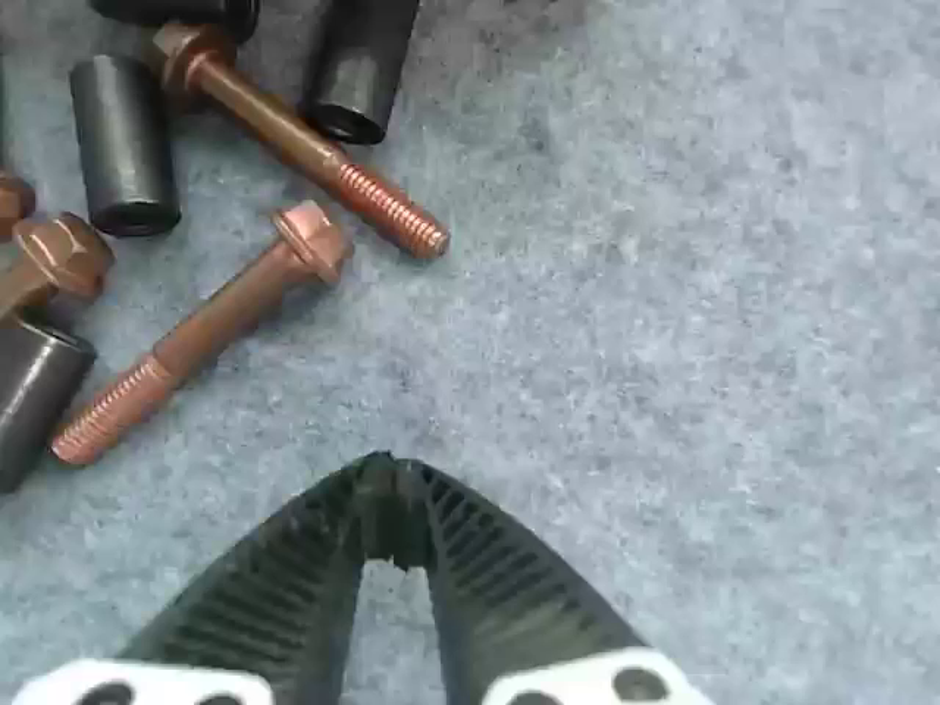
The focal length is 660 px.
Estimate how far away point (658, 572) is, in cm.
13.1
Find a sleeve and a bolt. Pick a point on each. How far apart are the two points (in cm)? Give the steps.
Sleeve: pixel (124, 144), depth: about 13.4 cm
Bolt: pixel (206, 334), depth: about 13.1 cm
Difference in the image plane: about 4.2 cm
Depth difference = 13.4 - 13.1 = 0.3 cm
Total distance = sqrt(difference in the image plane^2 + depth difference^2) = sqrt(4.2^2 + 0.3^2) = 4.2 cm
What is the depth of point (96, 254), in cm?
13.5
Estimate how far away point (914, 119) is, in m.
0.14
